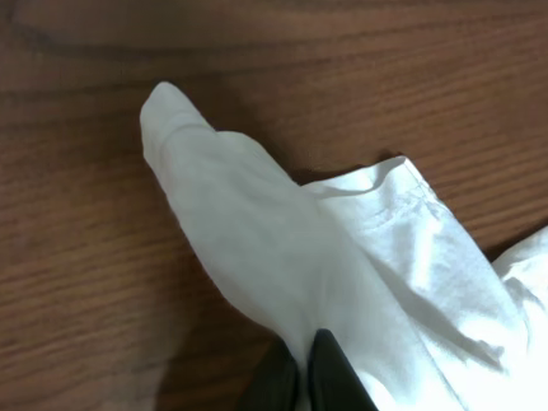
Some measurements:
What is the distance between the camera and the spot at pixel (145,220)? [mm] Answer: The camera is 194 millimeters from the spot at pixel (145,220).
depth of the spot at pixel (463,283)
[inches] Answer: Approximately 7.6 inches.
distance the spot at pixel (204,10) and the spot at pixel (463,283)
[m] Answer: I'd say 0.184 meters.
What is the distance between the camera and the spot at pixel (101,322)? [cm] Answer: It's 18.8 centimeters away.
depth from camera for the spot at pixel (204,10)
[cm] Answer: Approximately 20.4 centimeters.
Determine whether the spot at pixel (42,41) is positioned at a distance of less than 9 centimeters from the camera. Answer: No
